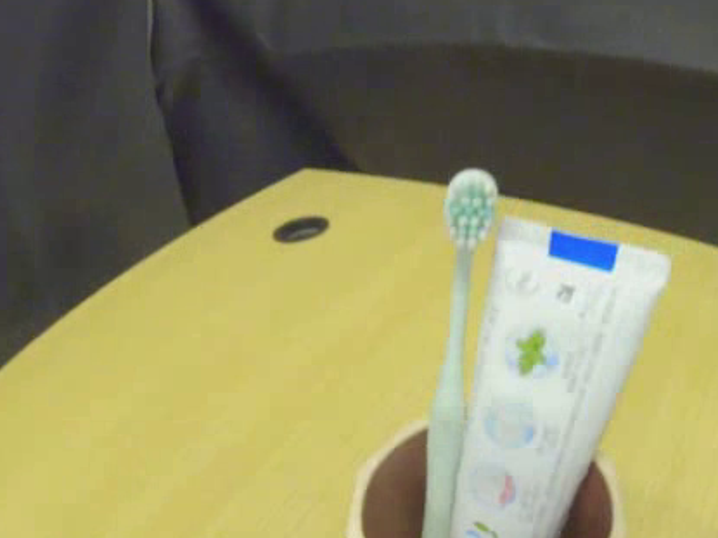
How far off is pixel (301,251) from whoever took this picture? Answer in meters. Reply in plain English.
The range from the camera to pixel (301,251) is 0.594 metres.
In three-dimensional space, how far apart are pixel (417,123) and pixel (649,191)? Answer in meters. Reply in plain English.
Pixel (417,123) and pixel (649,191) sit about 0.256 metres from each other.
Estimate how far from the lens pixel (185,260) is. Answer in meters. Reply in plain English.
From where the picture was taken, pixel (185,260) is about 0.653 metres away.
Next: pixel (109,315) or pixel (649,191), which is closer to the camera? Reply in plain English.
Measured from the camera, the closer of pixel (109,315) and pixel (649,191) is pixel (649,191).
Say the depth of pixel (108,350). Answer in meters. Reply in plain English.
The range from the camera to pixel (108,350) is 0.519 metres.
